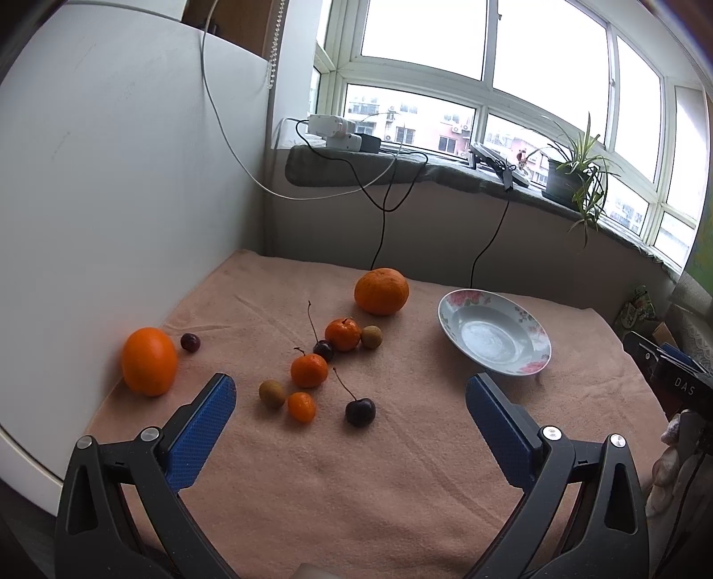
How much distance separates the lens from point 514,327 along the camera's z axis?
36.4 cm

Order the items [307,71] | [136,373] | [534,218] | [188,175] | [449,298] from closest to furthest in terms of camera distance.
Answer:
[136,373]
[188,175]
[449,298]
[534,218]
[307,71]

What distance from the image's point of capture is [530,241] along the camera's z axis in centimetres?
54.5

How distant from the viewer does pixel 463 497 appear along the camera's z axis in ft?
0.556

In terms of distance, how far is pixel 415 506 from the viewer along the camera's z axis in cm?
16.5

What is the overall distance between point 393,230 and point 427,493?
1.625ft

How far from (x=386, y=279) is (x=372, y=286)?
2.1cm

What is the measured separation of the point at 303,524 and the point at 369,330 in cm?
22.1

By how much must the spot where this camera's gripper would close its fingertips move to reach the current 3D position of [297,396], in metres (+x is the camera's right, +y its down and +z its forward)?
(-0.047, 0.054, 0.099)

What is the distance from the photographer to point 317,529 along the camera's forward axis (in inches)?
5.70

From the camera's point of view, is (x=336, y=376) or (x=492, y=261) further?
(x=492, y=261)

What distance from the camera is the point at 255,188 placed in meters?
0.516

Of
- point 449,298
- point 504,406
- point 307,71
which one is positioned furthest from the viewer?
point 307,71

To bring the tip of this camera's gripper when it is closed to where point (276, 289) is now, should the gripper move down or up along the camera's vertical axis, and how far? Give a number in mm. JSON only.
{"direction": "up", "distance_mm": 45}

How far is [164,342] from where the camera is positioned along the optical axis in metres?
0.228

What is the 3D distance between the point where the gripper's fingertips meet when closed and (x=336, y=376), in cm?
16.1

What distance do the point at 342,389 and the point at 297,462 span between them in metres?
0.092

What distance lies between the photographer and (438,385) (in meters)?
0.283

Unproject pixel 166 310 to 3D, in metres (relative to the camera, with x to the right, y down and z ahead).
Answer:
(-0.240, 0.018, 0.299)

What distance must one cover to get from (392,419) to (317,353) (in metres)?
0.107

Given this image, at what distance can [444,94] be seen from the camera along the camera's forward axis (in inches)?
37.46

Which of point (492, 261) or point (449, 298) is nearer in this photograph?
point (449, 298)

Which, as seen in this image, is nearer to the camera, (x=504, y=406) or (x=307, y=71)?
(x=504, y=406)

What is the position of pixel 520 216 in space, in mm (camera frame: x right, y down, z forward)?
(386, -181, 521)

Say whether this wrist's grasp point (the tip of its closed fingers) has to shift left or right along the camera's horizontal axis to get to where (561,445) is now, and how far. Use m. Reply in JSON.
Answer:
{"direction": "right", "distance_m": 0.062}

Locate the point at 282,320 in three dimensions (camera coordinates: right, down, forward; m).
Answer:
(-0.089, 0.031, 0.347)

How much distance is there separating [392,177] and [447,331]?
0.348 meters
